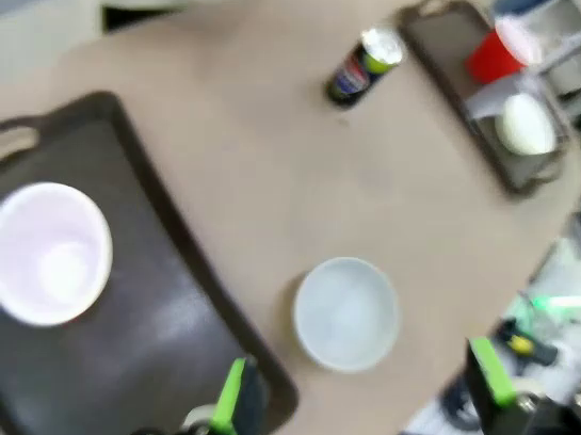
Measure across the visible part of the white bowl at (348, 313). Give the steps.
Physical size ≈ 11.6 cm
Opposite edges: (345, 257), (345, 372)
Apparent size = 372 - 257 = 115 px
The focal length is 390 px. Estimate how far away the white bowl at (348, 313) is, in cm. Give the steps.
Depth = focal length × physical size / apparent size = 390 × 11.6 / 115 = 39.3 cm
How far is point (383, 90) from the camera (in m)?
0.534
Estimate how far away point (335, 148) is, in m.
0.469
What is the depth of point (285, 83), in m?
0.462
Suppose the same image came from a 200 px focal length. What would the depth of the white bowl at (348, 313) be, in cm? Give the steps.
Depth = focal length × physical size / apparent size = 200 × 11.6 / 115 = 20.2 cm
